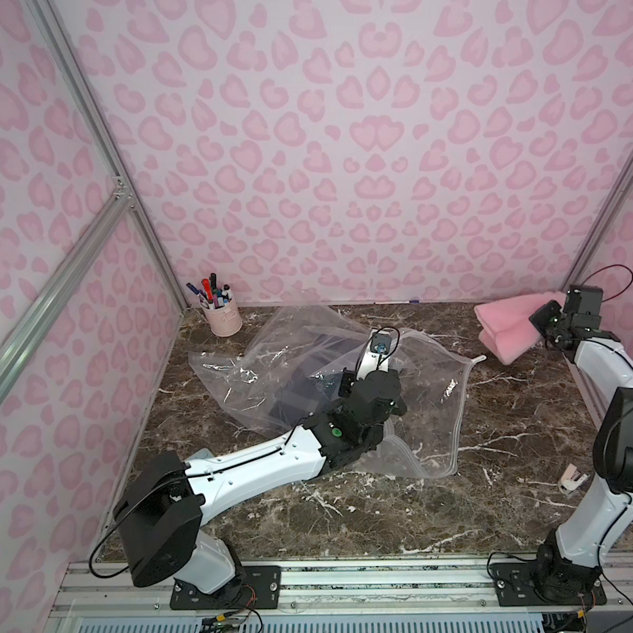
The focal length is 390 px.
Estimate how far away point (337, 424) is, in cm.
60.2
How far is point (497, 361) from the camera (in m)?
0.998
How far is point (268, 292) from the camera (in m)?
1.245
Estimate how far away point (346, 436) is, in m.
0.588
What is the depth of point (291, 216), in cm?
104.1
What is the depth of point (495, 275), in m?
1.196
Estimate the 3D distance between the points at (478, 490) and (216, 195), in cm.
94.2
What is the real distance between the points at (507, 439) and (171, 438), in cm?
81.0
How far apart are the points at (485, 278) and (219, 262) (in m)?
0.800
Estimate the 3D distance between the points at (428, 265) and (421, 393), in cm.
39.2
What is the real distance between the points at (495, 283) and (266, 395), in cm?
77.2
